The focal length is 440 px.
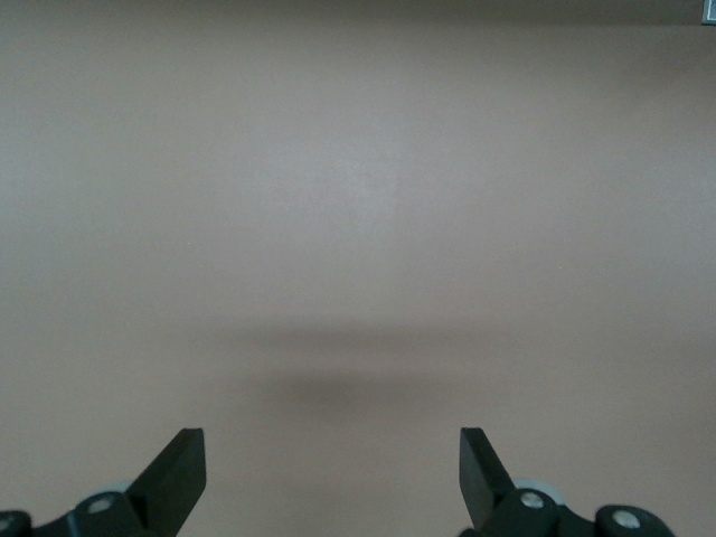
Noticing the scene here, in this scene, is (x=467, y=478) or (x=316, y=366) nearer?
(x=467, y=478)

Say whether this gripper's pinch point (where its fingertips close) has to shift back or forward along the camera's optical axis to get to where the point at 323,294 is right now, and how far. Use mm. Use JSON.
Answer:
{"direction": "forward", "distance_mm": 415}

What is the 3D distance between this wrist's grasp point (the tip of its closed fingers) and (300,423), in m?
0.46

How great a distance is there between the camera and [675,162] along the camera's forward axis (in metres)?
0.56

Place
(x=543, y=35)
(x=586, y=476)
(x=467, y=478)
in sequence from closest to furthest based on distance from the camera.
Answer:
(x=467, y=478), (x=543, y=35), (x=586, y=476)

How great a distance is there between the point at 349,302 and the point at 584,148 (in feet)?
1.21

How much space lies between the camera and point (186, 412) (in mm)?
591

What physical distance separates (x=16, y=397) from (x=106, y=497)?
2.120ft

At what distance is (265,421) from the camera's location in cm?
59.3

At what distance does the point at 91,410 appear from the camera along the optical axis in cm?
59.1

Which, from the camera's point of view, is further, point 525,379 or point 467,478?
point 525,379

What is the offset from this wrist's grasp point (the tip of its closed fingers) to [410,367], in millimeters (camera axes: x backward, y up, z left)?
(-422, -65, -76)

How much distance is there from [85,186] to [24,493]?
1.430 ft

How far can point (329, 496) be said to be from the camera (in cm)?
60.1

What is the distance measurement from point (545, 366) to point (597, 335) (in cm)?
8.2

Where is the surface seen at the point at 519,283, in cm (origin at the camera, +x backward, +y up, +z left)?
(-57.7, -1.4, -21.1)

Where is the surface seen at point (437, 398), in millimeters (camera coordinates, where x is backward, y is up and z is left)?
(-590, -171, -104)

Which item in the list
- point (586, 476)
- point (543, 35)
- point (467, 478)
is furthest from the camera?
point (586, 476)

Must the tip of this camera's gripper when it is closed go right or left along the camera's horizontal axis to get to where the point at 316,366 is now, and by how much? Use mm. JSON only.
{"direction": "left", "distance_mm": 51}

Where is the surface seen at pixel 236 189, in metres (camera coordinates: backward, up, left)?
(-0.567, 0.110, 0.163)

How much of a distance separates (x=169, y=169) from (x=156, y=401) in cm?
31.3

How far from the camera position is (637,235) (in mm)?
572

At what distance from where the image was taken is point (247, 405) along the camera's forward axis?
0.59 metres

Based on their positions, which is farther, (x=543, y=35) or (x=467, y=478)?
(x=543, y=35)

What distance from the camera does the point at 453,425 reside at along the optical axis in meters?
0.59

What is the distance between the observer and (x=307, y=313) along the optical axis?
1.906ft

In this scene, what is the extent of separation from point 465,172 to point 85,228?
508mm
